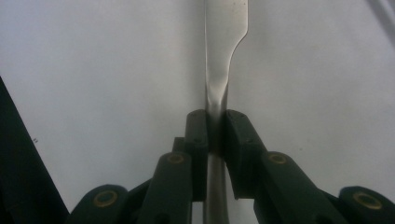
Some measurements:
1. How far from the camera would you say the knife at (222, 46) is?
about 86 millimeters
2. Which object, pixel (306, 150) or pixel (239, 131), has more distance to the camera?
pixel (306, 150)
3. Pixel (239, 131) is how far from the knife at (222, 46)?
about 37 millimeters
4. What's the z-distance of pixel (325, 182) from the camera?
about 128 millimeters
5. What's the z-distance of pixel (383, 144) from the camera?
about 129 millimeters
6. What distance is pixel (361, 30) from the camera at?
about 131 millimeters
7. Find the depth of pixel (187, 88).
about 129 millimeters
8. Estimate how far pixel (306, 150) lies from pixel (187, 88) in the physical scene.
about 85 millimeters
